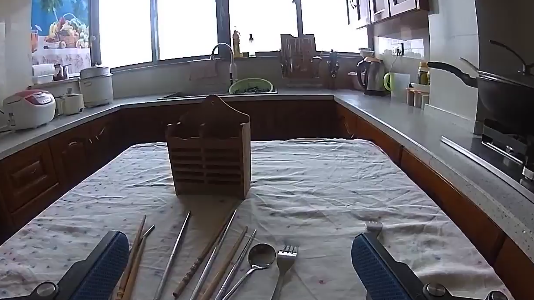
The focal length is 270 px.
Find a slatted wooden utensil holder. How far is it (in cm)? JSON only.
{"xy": [210, 140], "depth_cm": 47.2}
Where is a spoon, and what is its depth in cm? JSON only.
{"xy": [260, 255], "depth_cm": 32.1}
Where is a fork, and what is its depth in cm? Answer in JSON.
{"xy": [287, 255], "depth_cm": 31.4}
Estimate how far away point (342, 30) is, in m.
2.05
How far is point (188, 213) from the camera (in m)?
0.45
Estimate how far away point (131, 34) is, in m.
2.30
